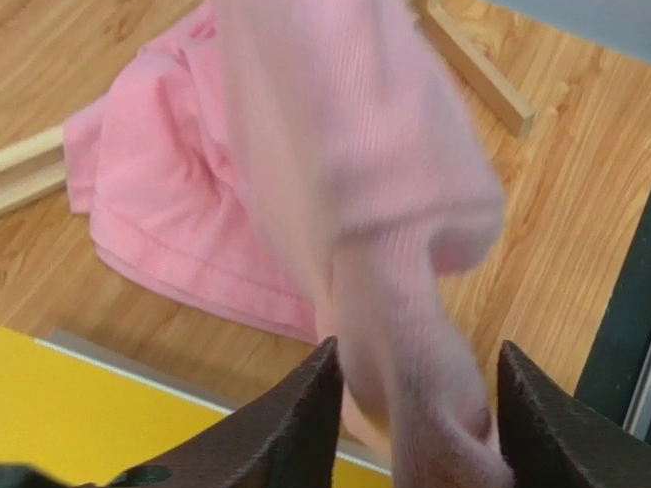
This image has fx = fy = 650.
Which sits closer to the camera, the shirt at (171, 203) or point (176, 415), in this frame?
point (176, 415)

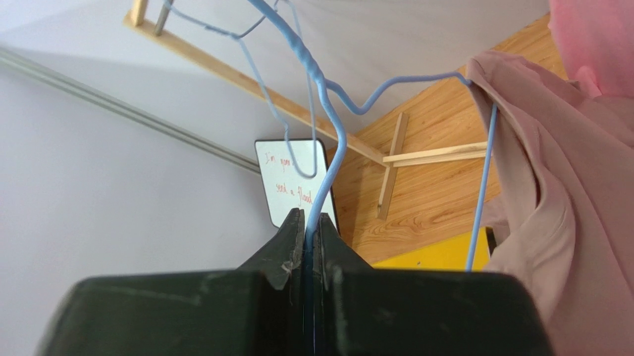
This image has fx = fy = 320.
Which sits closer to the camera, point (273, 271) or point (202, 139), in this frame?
point (273, 271)

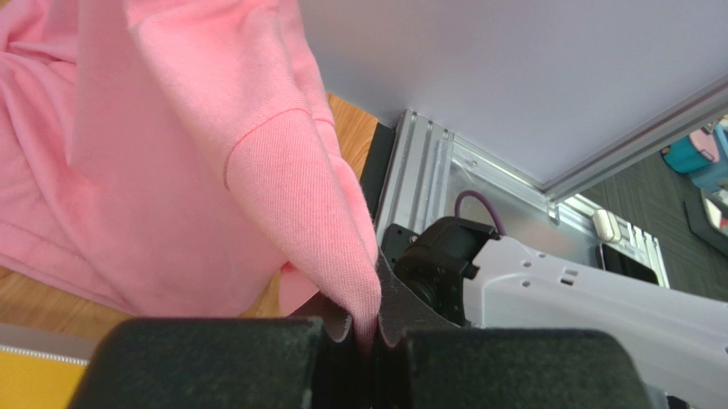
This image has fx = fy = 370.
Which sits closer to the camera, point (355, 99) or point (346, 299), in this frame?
point (346, 299)

